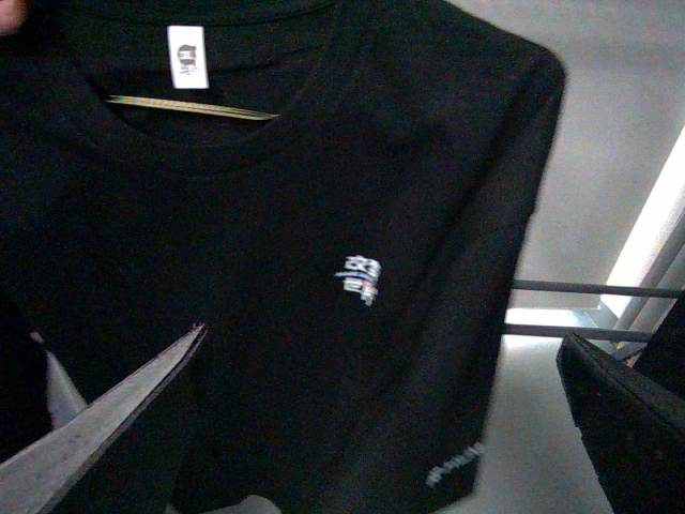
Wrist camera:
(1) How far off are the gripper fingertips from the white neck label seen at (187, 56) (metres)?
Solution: Roughly 0.191 m.
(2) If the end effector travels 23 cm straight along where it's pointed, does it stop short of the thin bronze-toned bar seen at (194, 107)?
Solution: no
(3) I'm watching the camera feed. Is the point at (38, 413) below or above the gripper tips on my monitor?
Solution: The point at (38, 413) appears below the gripper tips in the image.
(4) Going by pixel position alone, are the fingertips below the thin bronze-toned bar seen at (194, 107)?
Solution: Yes.
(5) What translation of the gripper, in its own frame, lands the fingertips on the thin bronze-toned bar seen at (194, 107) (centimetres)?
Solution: Shift 8.9 cm to the left, 2.5 cm up and 15.9 cm forward.
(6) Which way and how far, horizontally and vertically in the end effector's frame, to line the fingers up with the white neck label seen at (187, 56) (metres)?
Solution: The alignment correction needed for the white neck label seen at (187, 56) in the end effector's frame is 0.089 m to the left and 0.050 m up.
